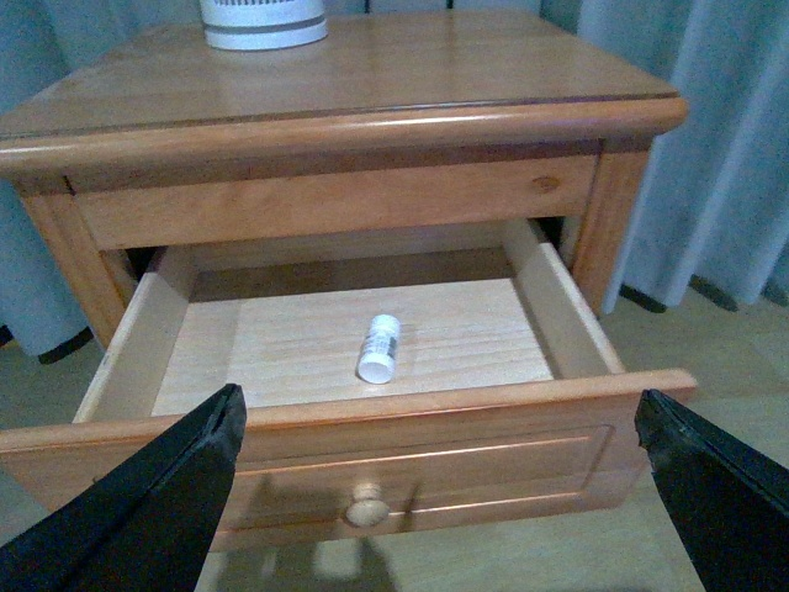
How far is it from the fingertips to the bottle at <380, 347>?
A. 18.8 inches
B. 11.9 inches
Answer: B
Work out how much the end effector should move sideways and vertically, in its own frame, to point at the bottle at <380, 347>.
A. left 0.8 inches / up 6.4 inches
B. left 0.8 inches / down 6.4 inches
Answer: B
